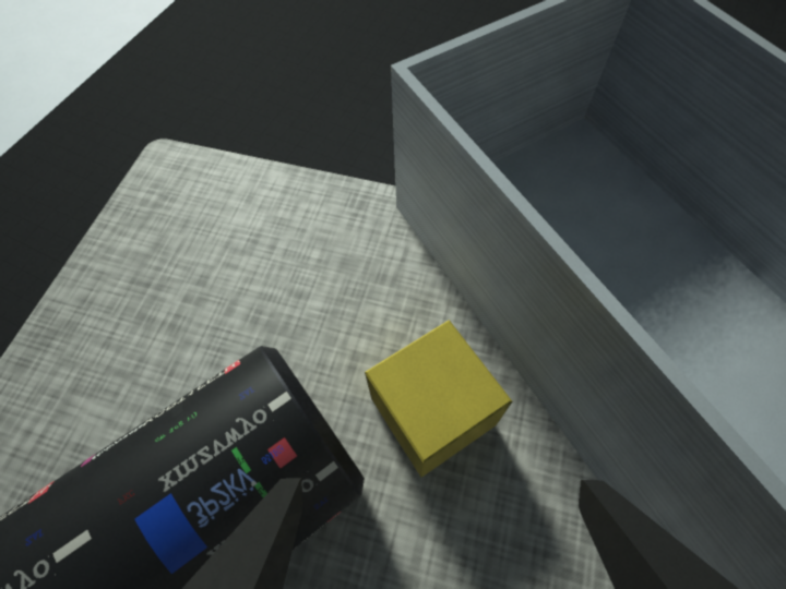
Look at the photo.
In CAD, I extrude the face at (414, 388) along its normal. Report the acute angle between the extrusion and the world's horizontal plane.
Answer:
90 deg.
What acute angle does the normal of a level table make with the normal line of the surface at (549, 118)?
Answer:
90 deg.
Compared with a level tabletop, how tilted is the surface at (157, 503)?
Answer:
6 deg.
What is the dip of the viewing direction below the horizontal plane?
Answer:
62 deg.
